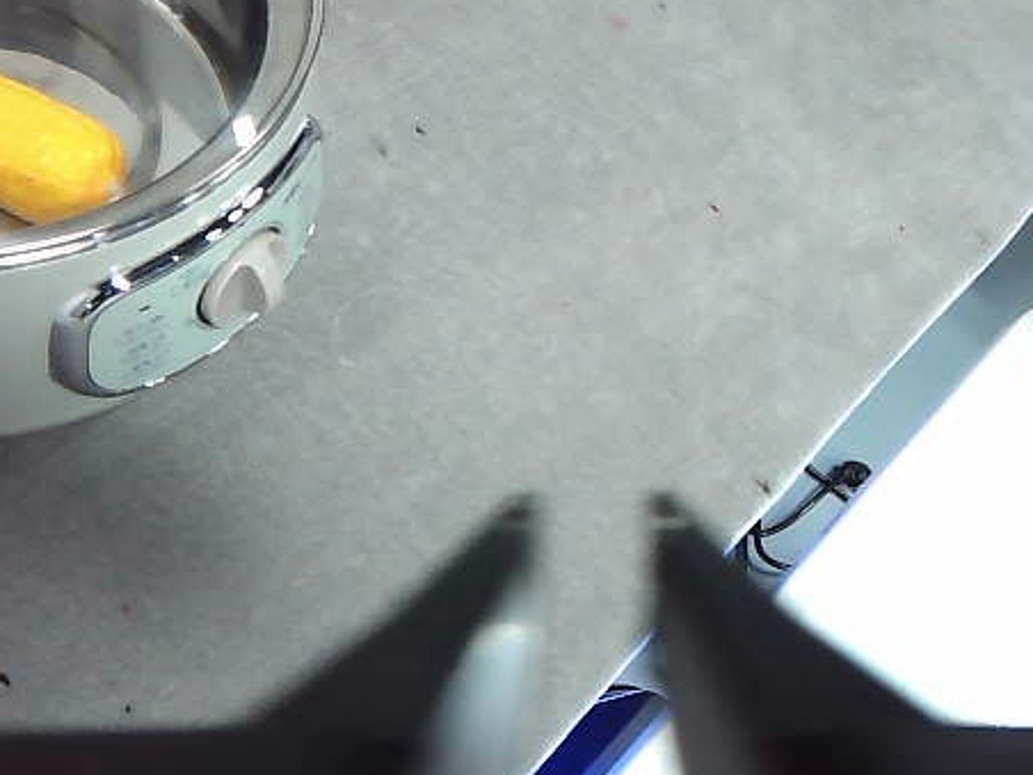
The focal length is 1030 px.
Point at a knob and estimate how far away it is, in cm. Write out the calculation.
Pixel: (243, 291)
Opposite edges: (210, 323), (284, 249)
Apparent span = √((284 − 210)² + (323 − 249)²) = 105 px
Real span ≈ 3.5 cm
Depth = focal length × real span / apparent span = 1030 × 3.5 / 105 = 34.3 cm
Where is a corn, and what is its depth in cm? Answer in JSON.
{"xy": [35, 156], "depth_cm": 34.8}
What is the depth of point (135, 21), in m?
0.438
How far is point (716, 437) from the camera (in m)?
0.496
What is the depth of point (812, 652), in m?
0.090
